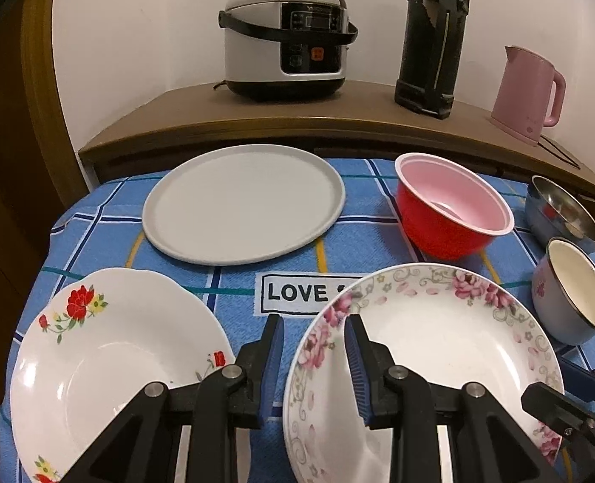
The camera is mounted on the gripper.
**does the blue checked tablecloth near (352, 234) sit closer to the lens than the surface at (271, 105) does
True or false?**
true

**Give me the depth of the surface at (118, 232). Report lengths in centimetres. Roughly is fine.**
22

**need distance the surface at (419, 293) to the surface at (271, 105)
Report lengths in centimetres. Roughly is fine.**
34

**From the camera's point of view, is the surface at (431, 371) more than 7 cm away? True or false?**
true

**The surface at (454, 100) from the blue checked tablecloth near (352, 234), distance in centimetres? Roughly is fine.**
72

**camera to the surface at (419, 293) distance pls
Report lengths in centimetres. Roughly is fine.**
16

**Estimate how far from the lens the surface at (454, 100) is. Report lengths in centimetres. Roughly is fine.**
60

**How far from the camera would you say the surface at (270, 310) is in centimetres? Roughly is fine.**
16

